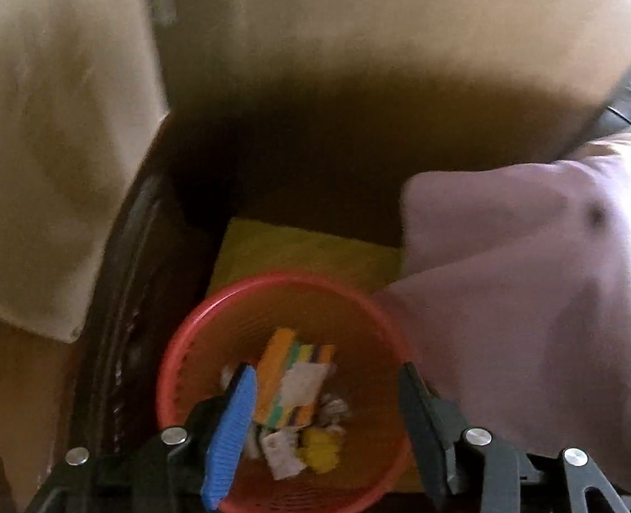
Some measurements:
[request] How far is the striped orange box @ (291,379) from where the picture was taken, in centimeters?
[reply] 34.4 centimeters or so.
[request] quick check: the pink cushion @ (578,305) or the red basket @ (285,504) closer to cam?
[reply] The pink cushion is nearer.
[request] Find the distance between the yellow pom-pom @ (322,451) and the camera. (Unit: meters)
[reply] 0.322 meters from the camera.
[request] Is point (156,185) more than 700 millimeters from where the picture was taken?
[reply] no
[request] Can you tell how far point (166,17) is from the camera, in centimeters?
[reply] Around 22.7 centimeters.
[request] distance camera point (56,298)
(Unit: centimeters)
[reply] Approximately 15.1 centimeters.
